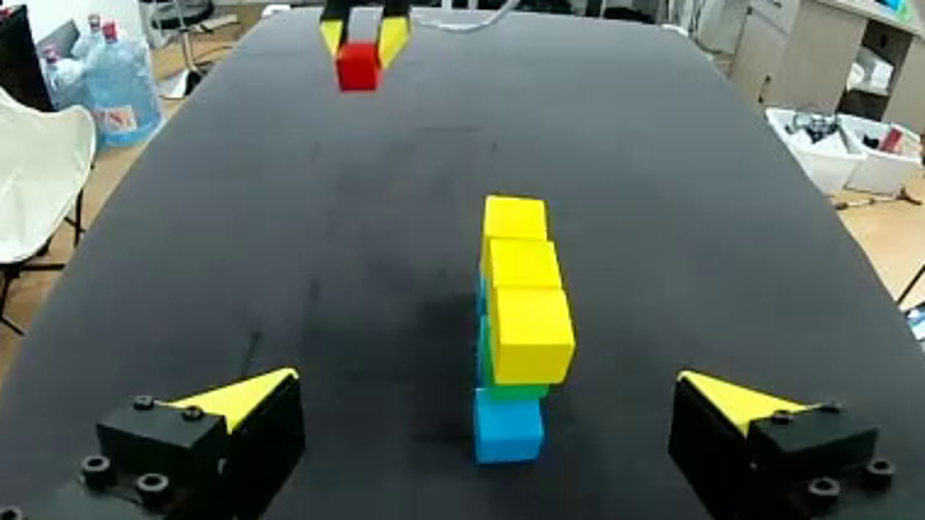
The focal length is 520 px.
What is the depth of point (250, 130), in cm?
46.8
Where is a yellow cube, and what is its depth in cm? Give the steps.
Position in the image: (528, 321)
Edges: (530, 289), (530, 384)
Apparent span = 384 - 289 = 95 px
Physical span ~ 4.1 cm
Depth = focal length * physical span / apparent span = 520 * 4.1 / 95 = 22.4 cm
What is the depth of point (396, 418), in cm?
25.6
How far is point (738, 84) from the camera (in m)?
2.089
